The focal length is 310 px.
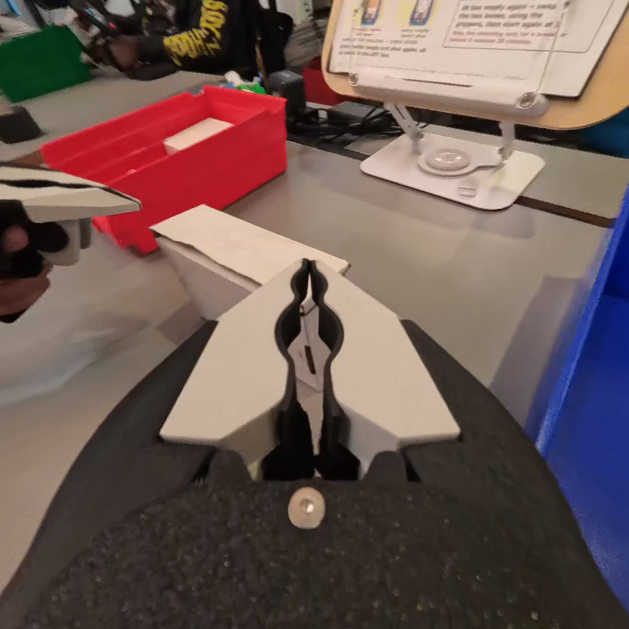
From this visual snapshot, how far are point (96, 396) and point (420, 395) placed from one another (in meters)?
0.31

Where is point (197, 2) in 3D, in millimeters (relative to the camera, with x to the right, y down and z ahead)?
(-395, -1054, 975)

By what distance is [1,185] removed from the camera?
20.3cm

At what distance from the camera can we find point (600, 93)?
252 millimetres

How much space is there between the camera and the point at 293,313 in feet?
0.34

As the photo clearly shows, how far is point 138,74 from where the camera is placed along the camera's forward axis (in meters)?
0.94

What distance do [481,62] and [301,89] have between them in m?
0.37

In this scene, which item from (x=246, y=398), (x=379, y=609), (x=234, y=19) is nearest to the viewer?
(x=379, y=609)

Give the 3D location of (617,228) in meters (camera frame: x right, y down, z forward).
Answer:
(0.195, -0.056, 0.198)

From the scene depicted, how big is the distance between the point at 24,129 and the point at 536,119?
0.99 meters

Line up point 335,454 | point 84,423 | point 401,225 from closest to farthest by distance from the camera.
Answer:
point 335,454, point 84,423, point 401,225

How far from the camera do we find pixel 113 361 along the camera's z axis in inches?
11.91

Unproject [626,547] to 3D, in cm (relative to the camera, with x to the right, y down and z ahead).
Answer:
(17.5, 12.9, 18.5)

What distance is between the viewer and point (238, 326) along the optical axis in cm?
9.4

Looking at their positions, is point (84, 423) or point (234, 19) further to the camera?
point (234, 19)

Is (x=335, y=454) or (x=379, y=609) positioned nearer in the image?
(x=379, y=609)

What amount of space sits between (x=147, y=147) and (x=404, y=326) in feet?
1.90

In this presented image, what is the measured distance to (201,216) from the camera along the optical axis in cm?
24.6

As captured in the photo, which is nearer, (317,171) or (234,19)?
(317,171)

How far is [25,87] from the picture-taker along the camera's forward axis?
92.4 centimetres

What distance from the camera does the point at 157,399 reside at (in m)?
0.07

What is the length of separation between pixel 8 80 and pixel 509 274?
143.4 centimetres

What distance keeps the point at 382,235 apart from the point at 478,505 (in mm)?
352
